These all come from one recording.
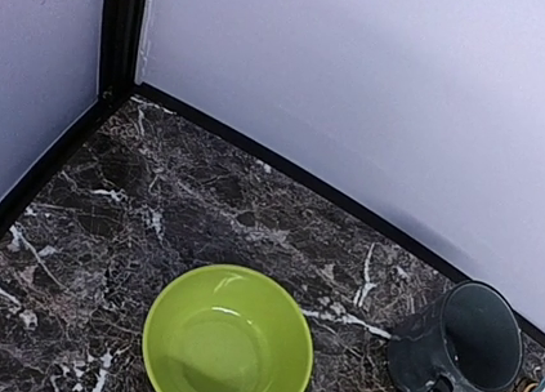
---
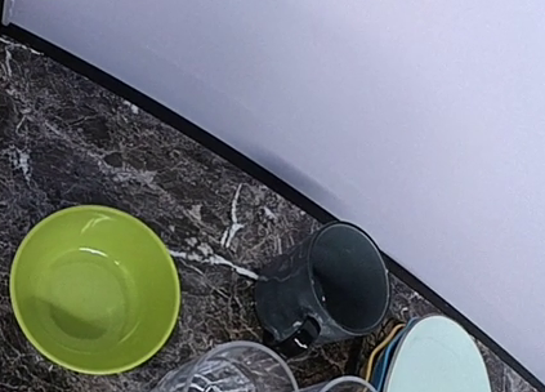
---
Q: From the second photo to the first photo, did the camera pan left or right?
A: left
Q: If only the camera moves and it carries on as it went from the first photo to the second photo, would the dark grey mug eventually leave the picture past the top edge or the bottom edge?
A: the top edge
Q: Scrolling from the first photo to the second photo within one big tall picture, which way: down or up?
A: down
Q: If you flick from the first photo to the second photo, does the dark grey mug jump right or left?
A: left
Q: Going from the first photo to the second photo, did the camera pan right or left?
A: right
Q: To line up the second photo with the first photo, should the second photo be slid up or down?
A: down
